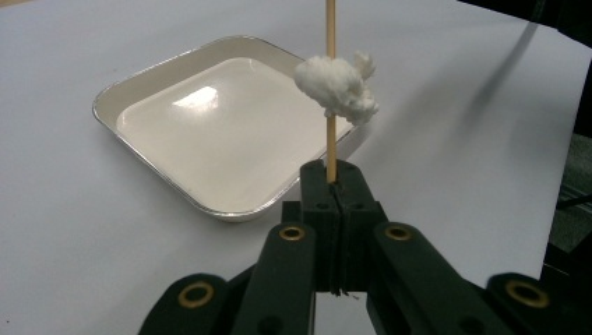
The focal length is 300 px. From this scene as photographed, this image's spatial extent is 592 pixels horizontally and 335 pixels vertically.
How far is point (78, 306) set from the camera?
135mm

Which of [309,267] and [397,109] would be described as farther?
[397,109]

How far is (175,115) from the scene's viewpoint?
22.0 centimetres

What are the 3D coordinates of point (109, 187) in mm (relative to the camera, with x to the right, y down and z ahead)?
(-110, 12, 177)

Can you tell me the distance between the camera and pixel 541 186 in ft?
0.676

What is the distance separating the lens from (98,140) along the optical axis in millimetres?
201

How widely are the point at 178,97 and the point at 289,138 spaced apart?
9.5 cm

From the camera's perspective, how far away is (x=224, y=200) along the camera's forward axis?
176 mm

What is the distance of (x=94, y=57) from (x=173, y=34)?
0.251 feet

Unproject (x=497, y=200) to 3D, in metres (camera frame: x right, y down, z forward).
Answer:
(0.131, 0.021, 0.195)

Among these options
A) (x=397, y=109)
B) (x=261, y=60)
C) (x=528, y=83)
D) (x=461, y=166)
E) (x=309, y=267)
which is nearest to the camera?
(x=309, y=267)

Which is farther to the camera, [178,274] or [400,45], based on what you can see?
[400,45]

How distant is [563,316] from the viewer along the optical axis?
0.169ft

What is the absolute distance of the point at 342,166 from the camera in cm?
10.6

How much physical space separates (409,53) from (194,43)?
0.219 meters

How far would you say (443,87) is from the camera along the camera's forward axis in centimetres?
27.9

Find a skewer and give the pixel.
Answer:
[331,144]

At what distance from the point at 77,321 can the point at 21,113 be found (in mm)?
164
